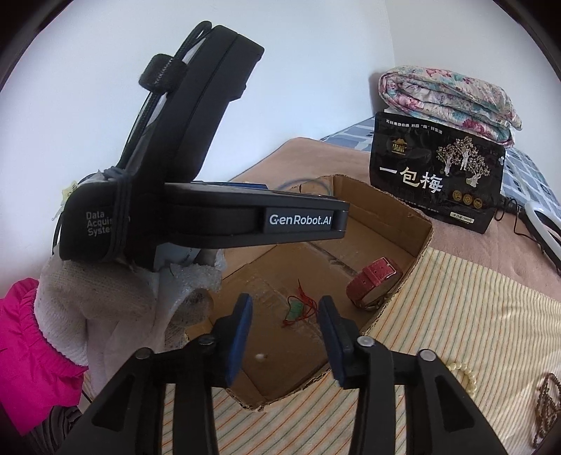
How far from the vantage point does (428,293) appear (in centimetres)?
20.5

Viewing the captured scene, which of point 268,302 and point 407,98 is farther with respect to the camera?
point 407,98

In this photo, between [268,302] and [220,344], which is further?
[268,302]

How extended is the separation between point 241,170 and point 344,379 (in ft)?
1.689

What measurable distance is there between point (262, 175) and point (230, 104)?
18.5 cm

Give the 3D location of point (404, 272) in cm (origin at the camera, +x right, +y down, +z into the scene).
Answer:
(14.7, 3.5, 22.8)

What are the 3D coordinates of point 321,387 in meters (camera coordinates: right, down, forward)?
(0.035, 0.131, 0.162)

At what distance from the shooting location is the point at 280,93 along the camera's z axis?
47.8 cm

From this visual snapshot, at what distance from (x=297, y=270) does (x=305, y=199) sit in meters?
0.177

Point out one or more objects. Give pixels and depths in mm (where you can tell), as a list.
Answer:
- pearl bracelet [462,376]
- red-strapped watch [373,285]: 171 mm
- small white bead [260,356]: 188 mm

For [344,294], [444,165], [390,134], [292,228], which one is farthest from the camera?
[390,134]

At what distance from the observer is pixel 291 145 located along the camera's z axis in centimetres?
54.9

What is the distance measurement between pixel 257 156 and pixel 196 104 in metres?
0.495

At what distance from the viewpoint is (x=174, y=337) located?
0.110 m

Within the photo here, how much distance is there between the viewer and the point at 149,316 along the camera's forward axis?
8.7 centimetres

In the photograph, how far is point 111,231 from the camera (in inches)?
2.04

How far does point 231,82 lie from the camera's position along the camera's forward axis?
0.068m

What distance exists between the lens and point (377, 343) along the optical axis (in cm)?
7.1
